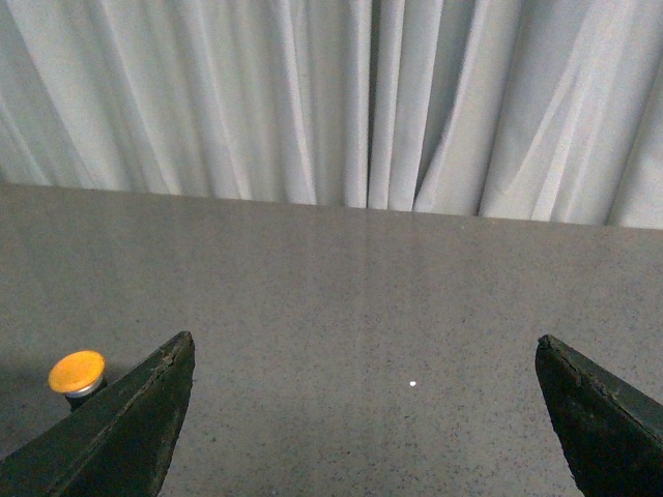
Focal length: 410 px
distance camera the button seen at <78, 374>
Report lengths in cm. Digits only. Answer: 30.6
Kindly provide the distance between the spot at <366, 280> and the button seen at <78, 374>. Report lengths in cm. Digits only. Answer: 32.2
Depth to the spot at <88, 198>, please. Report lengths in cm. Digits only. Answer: 76.6
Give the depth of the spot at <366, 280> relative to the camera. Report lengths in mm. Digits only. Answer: 521
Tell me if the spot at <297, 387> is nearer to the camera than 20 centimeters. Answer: no
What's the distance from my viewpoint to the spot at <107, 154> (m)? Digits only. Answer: 0.756
